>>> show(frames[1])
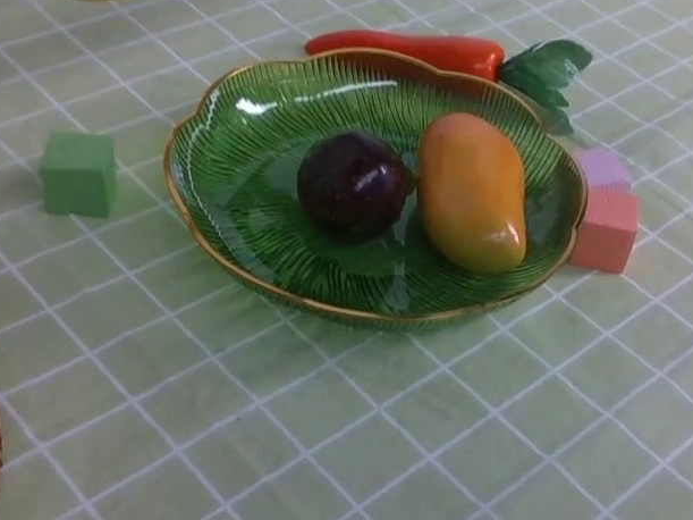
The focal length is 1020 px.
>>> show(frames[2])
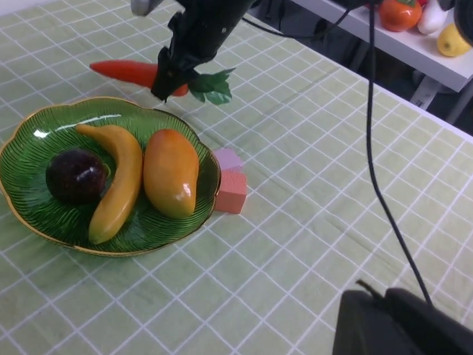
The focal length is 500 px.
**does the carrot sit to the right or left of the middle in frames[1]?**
right

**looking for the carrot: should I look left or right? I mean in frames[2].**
left

